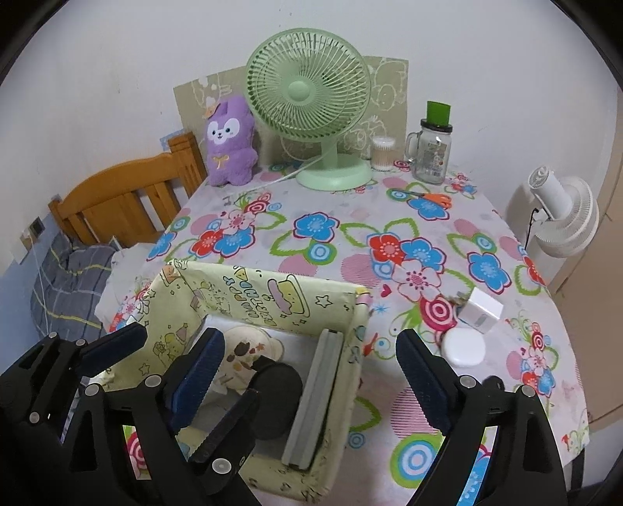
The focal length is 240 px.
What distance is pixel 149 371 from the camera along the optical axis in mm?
180

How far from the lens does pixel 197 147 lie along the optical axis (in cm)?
55.5

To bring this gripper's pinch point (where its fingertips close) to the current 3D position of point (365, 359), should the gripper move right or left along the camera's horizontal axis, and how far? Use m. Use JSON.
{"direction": "right", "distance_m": 0.057}

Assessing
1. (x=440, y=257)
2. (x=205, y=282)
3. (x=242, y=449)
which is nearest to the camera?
(x=242, y=449)

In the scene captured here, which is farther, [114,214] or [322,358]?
[114,214]

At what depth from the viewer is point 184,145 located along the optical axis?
1.688 feet

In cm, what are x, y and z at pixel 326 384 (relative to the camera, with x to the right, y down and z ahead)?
(1.3, 9.2, 17.0)

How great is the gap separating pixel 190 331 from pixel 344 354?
180 millimetres

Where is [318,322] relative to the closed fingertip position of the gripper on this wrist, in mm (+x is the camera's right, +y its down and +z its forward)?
(7, 13, 82)

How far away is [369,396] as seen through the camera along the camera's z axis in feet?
0.67

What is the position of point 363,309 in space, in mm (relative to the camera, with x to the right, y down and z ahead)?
(38, 30, 162)

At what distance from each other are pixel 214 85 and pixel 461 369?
73.1 cm

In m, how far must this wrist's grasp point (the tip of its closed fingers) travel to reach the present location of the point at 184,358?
0.07

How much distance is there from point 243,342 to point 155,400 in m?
0.18

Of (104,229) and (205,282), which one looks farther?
(104,229)

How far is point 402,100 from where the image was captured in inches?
17.84

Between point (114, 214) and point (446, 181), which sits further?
point (114, 214)

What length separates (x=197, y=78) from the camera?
418mm

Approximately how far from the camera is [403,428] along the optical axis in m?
0.17

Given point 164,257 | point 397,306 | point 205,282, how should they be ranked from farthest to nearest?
point 164,257
point 397,306
point 205,282

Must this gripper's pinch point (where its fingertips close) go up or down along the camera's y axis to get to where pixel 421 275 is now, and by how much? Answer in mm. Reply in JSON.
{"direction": "up", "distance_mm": 25}

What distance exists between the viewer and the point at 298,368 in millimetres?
220

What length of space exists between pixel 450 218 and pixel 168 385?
0.46 meters

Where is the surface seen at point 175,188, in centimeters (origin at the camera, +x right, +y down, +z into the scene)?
(-42.6, -24.9, 65.1)

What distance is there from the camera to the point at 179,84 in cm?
42.2

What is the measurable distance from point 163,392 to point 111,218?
980 mm

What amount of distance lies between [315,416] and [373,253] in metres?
0.24
